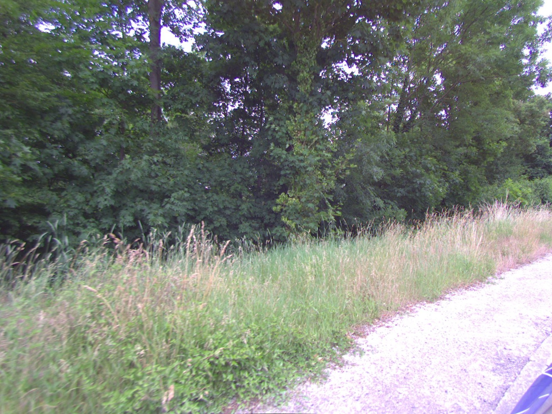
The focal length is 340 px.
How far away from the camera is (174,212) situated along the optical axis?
862 centimetres

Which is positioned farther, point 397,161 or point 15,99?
point 397,161

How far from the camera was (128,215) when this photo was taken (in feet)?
24.9

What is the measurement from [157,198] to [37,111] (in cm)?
330

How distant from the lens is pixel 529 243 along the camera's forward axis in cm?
856

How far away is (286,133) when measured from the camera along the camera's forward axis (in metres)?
8.08

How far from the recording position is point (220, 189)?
33.6 feet

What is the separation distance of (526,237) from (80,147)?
11.3 m

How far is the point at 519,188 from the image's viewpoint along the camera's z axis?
47.9ft

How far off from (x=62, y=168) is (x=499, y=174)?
25.6 metres

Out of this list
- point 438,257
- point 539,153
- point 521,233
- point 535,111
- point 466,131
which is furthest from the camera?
point 539,153

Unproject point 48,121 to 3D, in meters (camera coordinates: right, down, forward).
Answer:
(-4.93, -1.78, 7.42)

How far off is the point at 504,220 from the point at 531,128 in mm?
18264

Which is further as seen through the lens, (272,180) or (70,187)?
(272,180)

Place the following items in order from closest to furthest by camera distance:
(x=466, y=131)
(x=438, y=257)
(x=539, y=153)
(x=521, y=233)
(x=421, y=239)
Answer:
(x=438, y=257)
(x=421, y=239)
(x=521, y=233)
(x=466, y=131)
(x=539, y=153)

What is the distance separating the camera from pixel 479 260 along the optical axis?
6.26 meters

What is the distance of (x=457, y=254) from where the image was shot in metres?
5.98

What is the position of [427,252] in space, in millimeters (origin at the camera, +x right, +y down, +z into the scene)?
(2615, 761, 5916)

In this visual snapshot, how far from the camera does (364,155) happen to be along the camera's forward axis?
1032cm

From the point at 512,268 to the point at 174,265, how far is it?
9.71m

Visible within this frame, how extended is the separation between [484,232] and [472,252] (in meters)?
3.63

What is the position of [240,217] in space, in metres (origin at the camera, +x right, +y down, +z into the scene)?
(-1.06, 0.30, 10.41)

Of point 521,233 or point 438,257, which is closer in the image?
point 438,257
